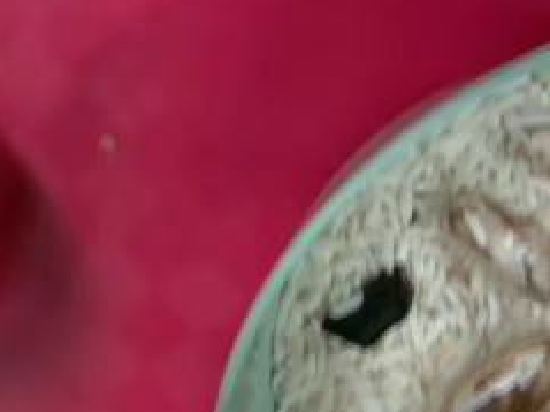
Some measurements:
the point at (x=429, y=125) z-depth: 12.4 centimetres.
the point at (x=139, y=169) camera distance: 13.3 centimetres.
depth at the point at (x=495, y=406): 12.8 centimetres.
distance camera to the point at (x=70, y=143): 13.1 centimetres.
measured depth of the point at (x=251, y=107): 13.1 centimetres.
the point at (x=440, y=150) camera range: 12.8 centimetres.
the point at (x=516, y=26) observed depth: 13.0 centimetres.
